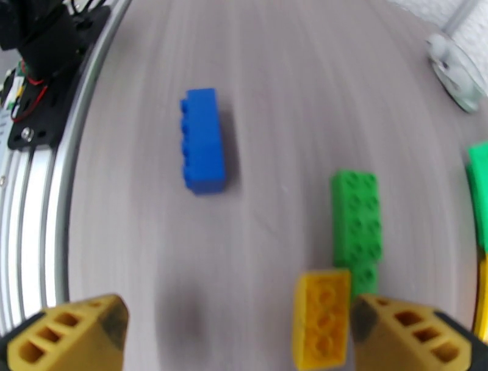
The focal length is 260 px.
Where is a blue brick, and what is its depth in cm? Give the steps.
Pixel: (202, 141)
Edge pixels: (181, 143), (221, 140)
Span in pixels = sqrt((221 - 181)^2 + (143 - 140)^2) = 40 px
True span: about 2.4 cm
Depth = focal length * true span / span in pixels = 260 * 2.4 / 40 = 15.6 cm
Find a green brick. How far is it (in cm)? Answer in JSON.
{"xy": [358, 229], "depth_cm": 15.0}
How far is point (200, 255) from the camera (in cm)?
15.7
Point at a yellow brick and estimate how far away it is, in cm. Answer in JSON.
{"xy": [321, 317], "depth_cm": 13.1}
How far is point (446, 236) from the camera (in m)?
0.184
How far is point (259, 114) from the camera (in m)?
0.192
